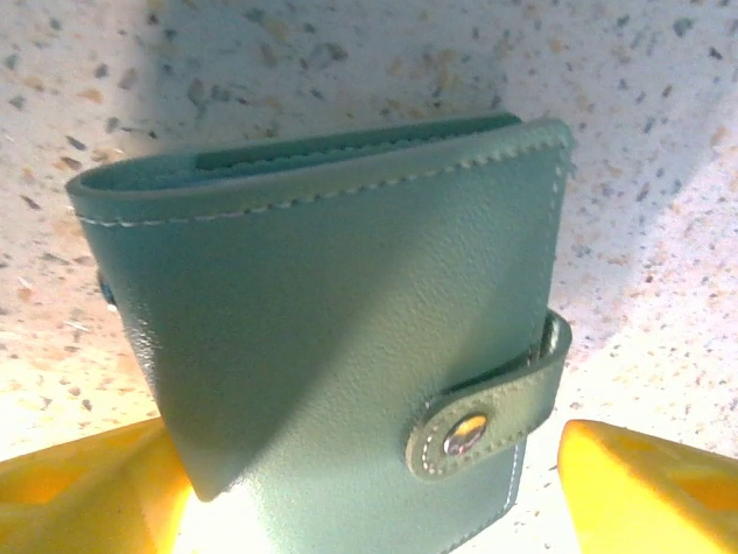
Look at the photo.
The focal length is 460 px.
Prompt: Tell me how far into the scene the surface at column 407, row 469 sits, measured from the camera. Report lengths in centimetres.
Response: 8.9 centimetres

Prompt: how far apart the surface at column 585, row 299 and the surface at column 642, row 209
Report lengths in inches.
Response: 1.0 inches

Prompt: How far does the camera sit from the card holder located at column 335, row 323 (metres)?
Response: 0.067 metres

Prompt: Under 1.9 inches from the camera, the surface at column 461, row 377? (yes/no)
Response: no

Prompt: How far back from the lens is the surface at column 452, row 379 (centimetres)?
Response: 8.3 centimetres

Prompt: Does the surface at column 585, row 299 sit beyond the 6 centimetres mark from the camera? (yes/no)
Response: yes

